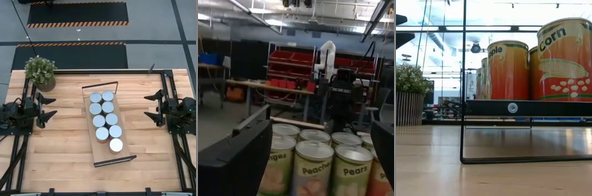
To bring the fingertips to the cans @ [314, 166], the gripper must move 3mm left, 146mm down and 138mm forward.
